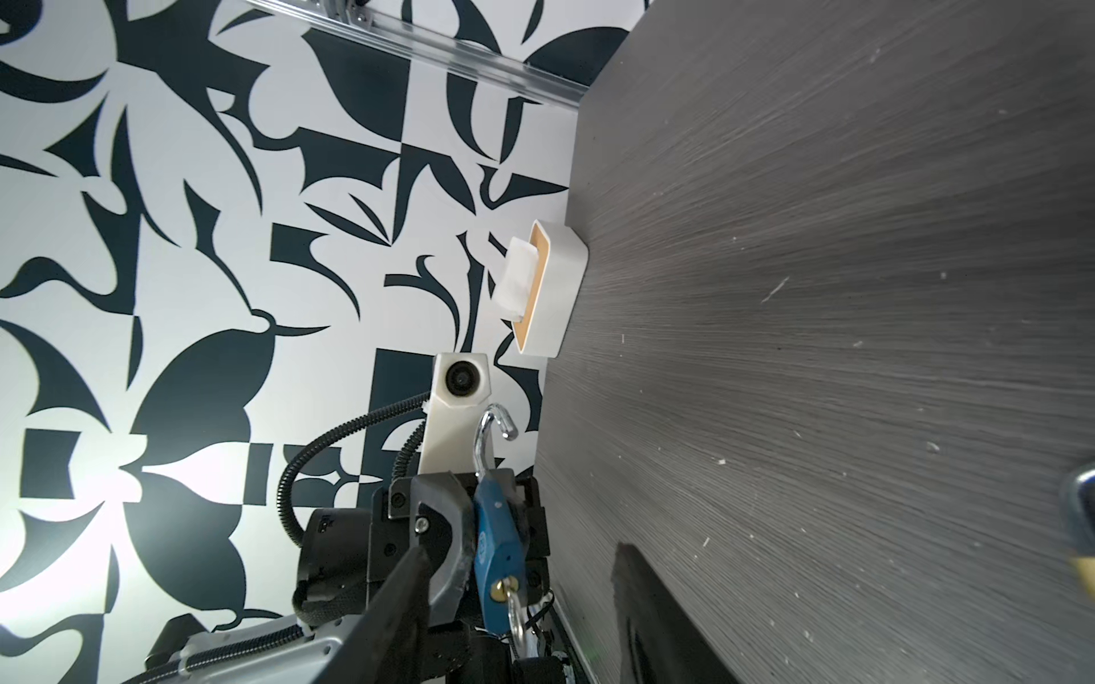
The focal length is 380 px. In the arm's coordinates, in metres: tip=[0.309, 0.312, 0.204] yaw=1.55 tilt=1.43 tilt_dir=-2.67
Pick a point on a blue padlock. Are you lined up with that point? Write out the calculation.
Blue padlock: at (498, 533)
Where the gripper would land if lowered straight down: (1011, 581)
Offset right in the image ≈ -0.041 m
Offset up in the image ≈ 0.014 m
Image right, in the arm's axes = (cos(yaw), sin(yaw)) = (cos(1.55), sin(1.55)) = (0.021, 1.000)
Image up, in the arm's axes = (-sin(yaw), cos(yaw)) = (-1.000, 0.021)
Move = offset right × image right + offset up × image up = -0.041 × (0.021, 1.000) + 0.014 × (-1.000, 0.021) = (-0.015, -0.041) m
Goal = tip + move = (0.309, 0.312) + (-0.015, -0.041) = (0.294, 0.271) m
Length of the move = √((-0.015)² + (-0.041)²) = 0.044 m
Lined up (within 0.02 m)? 0.044 ≥ 0.02, so no
